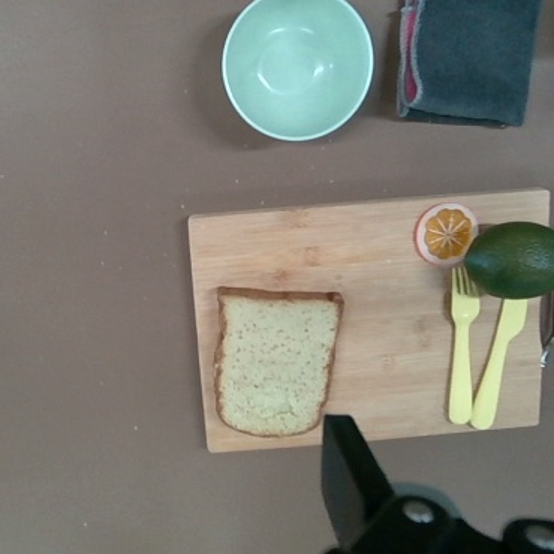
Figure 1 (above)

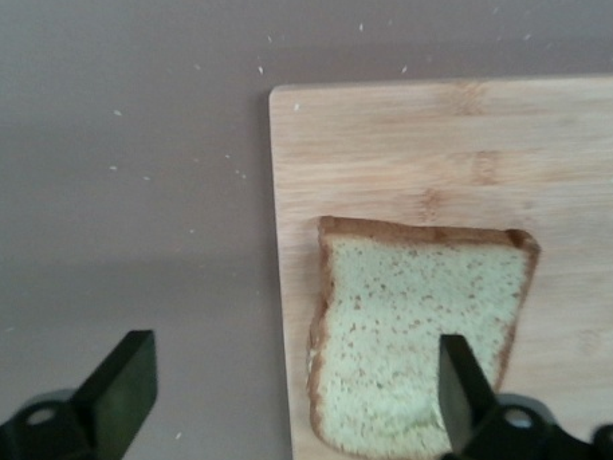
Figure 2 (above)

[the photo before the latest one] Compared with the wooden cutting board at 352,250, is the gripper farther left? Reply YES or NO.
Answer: YES
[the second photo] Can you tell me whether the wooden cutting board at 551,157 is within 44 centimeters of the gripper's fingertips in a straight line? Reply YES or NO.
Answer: YES
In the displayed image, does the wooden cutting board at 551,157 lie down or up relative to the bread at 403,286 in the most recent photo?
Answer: up
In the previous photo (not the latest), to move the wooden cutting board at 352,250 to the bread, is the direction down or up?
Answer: down
